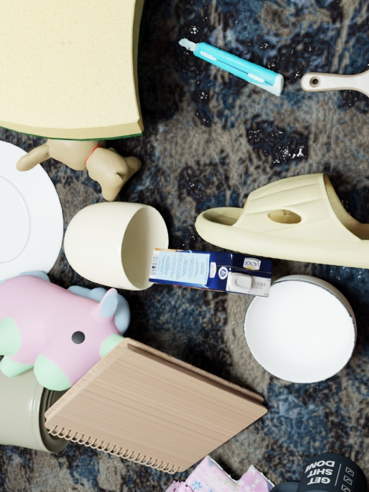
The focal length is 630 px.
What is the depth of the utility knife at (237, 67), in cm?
66.2
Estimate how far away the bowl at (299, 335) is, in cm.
66.8
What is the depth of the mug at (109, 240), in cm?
73.6
